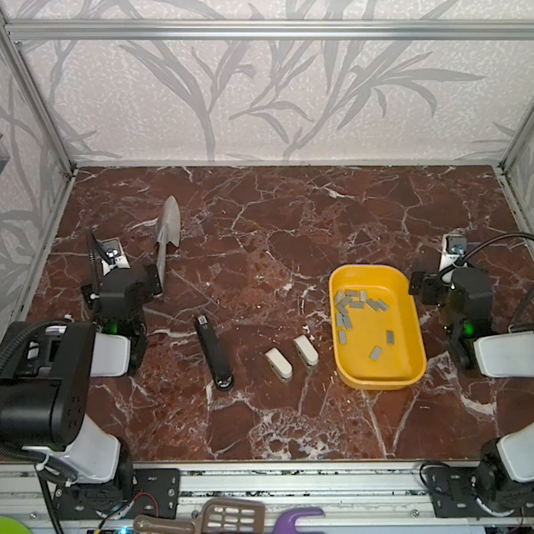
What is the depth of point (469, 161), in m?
1.288
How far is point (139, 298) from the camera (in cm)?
76.8
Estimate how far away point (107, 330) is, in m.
0.748
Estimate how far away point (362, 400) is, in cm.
85.9
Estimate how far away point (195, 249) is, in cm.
106.9
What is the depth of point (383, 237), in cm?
109.2
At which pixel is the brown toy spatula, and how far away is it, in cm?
(219, 516), 73.9 cm
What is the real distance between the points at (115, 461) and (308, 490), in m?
0.328
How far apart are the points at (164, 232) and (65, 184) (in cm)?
38.4
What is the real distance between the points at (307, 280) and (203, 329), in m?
0.255
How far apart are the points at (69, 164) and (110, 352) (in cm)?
75.4
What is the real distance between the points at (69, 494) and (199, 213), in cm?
61.0
